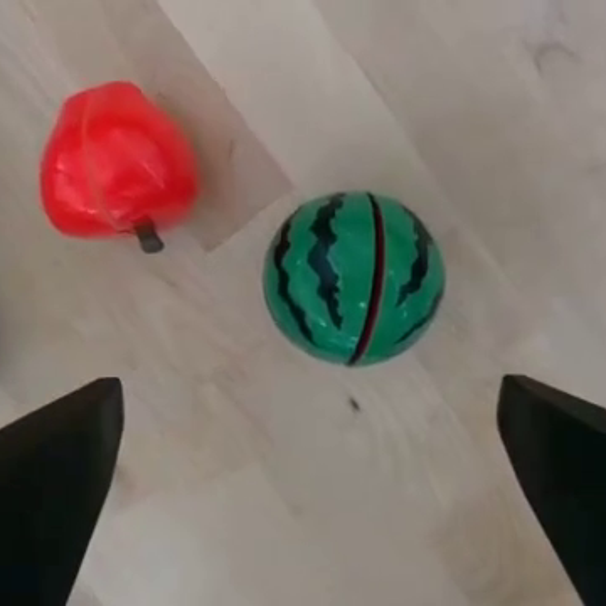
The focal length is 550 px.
### If you extend the line from the red fruit @ (116, 159) through the striped green ball beyond the striped green ball, does it keep heading left or right horizontally?
right

### Counting pixel columns from the left edge, does the red fruit @ (116, 159) sit in a lower-numbered column than the striped green ball?
yes

